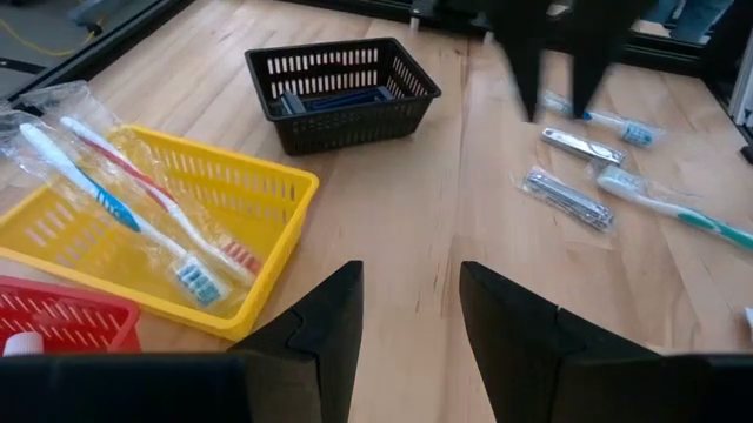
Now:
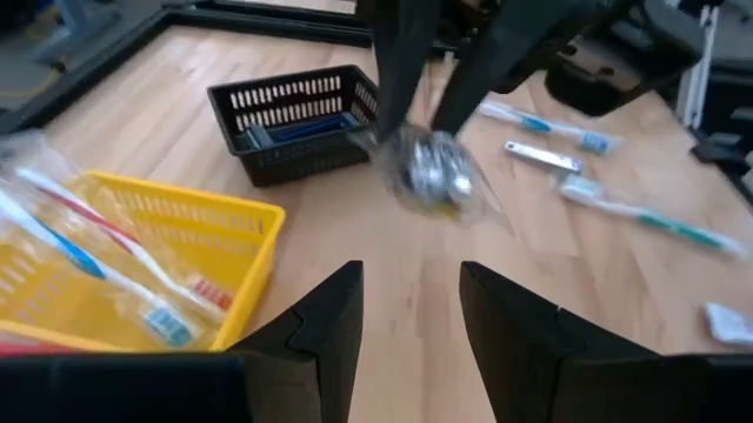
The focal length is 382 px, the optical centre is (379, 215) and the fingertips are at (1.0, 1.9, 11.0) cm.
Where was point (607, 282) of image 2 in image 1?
[641, 277]
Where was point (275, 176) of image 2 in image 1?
[309, 145]
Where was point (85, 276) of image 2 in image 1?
[121, 227]
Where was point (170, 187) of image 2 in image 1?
[205, 147]
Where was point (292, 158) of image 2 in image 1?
[325, 128]
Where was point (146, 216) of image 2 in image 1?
[181, 174]
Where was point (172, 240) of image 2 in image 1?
[205, 199]
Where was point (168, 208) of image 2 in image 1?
[203, 168]
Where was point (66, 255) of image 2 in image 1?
[104, 205]
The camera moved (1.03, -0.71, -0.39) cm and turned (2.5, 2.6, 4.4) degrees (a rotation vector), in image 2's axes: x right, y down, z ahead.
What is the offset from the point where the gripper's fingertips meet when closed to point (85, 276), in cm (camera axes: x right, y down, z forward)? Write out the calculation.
In image 1: (121, 227)
Lens distortion: small, but the parallax is too slight for a reliable depth
Depth ≈ 23.2 cm
Right of the camera ≈ -18.1 cm
Down from the camera ≈ 3.8 cm
Offset = (right, down, depth) − fingertips = (-18.1, 3.8, 23.2) − (1.0, 1.9, 11.0) = (-19.1, 1.9, 12.2) cm
Would the fingertips close on that exact spot? no
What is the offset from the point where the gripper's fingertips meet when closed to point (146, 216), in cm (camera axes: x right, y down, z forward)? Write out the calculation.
In image 1: (181, 174)
Lens distortion: small, but the parallax is too slight for a reliable depth
Depth ≈ 27.5 cm
Right of the camera ≈ -17.0 cm
Down from the camera ≈ 0.1 cm
Offset = (right, down, depth) − fingertips = (-17.0, 0.1, 27.5) − (1.0, 1.9, 11.0) = (-18.0, -1.8, 16.5) cm
Would the fingertips close on that exact spot? no
